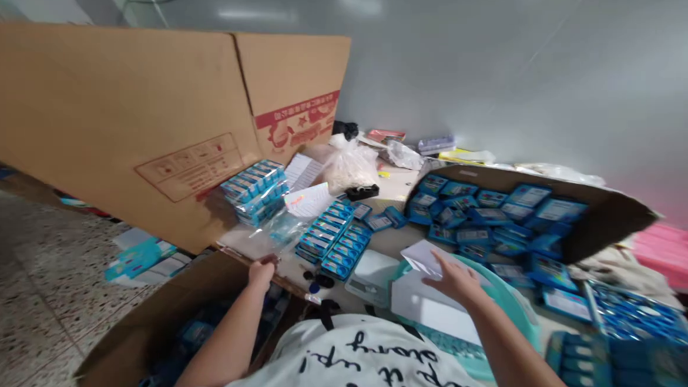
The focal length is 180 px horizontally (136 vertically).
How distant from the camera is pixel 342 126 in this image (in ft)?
3.874

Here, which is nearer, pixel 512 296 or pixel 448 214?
pixel 512 296

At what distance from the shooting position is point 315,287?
57.9 cm

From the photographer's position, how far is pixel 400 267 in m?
0.553

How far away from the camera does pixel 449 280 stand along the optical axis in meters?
0.432

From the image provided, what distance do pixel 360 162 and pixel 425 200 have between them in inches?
13.91

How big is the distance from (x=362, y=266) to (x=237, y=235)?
1.602 ft

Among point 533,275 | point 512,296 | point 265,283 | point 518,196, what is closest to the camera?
point 265,283

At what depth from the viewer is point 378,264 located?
63.7 cm

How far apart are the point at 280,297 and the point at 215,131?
1140mm

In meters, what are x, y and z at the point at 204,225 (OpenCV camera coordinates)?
(-0.456, 0.139, 0.559)

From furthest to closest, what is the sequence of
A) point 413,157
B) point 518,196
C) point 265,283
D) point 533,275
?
point 413,157, point 518,196, point 533,275, point 265,283

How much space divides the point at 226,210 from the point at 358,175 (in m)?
0.586

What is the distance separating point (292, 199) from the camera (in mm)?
687

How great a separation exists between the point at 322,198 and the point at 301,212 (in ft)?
0.454

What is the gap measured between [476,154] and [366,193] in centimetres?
66.3

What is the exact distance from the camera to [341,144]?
30.81 inches

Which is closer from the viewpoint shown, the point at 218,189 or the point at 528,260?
the point at 218,189

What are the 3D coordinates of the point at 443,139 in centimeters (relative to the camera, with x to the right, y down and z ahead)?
(53.8, -39.8, 105.3)

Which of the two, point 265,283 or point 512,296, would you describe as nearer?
point 265,283

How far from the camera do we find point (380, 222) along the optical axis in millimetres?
756

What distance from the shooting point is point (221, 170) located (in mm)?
502

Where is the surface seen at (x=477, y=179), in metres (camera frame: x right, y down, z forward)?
(0.470, -0.070, 0.707)
